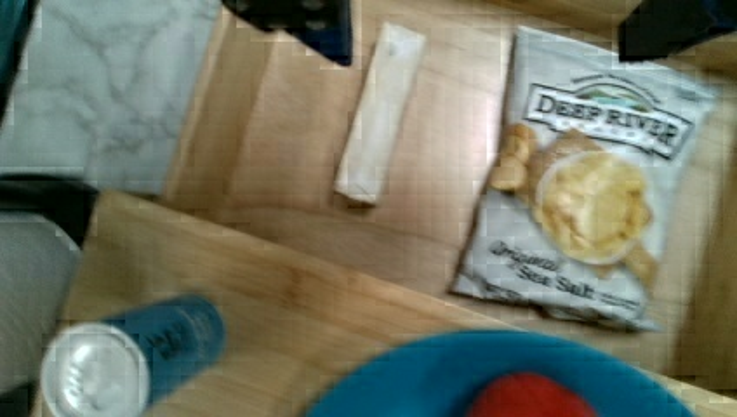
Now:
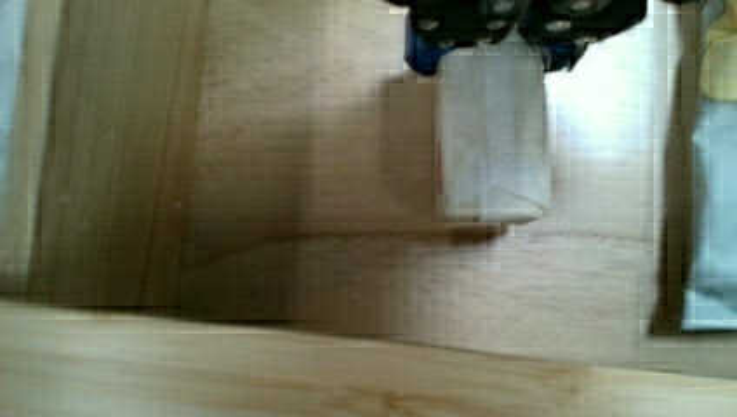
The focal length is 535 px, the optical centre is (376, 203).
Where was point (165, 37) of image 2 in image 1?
[239, 98]
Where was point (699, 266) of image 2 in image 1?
[467, 262]
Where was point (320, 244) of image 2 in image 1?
[293, 210]
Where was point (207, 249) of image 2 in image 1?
[237, 200]
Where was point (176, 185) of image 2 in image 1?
[229, 166]
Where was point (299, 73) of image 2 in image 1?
[302, 121]
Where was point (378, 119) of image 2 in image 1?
[337, 153]
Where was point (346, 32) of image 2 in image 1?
[331, 105]
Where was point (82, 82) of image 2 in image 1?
[204, 126]
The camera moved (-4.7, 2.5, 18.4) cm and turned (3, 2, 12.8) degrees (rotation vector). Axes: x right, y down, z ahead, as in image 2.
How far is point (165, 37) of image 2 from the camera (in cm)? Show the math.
Match in image 1: (239, 98)
Lens distortion: small
Without the rotation = (239, 98) rotated by (-3, -2, -12.8) degrees = (203, 161)
Shift in y = 161 - 37 = 124 px
Pixels from centre = 161 - 203 = -42 px
Depth = (focal length * move down - pixels from centre * move ahead) / shift = (535 * 2.5 - (-42) * 18.4) / 124 = (1337.5 - (-772.8)) / 124 = 2110.3 / 124 = 17.0 cm
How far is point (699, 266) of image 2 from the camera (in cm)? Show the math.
Match in image 1: (467, 262)
Lens distortion: small
Without the rotation = (467, 262) rotated by (-3, -2, -12.8) degrees = (462, 270)
Shift in x = 462 - 699 = -237 px
Pixels from centre = 462 - 376 = 86 px
Depth = (focal length * move right - pixels from centre * move ahead) / shift = (535 * (-4.7) - 86 * 18.4) / (-237) = (-2514.5 - 1582.4) / (-237) = -4096.9 / (-237) = 17.3 cm
